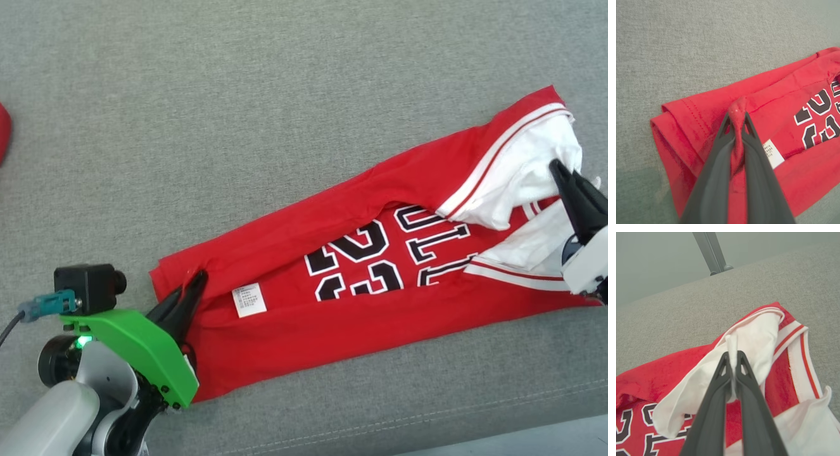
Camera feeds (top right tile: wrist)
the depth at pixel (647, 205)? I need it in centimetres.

Roughly 9.7 centimetres.

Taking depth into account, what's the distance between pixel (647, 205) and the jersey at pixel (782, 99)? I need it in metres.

About 0.145 metres, straight-line.

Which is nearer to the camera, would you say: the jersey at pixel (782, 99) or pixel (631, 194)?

Pixel (631, 194) is closer to the camera.

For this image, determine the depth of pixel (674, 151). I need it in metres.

The depth is 0.112 metres.

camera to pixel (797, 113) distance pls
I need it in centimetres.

17.5 centimetres, roughly.

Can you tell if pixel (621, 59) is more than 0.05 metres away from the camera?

yep

